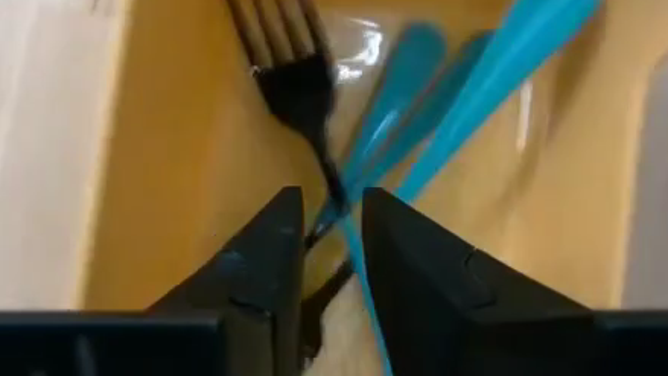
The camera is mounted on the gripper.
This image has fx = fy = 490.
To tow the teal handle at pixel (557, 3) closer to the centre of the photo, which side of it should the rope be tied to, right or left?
left
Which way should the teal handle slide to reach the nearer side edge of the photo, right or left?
right
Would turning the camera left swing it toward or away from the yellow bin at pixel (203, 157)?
toward
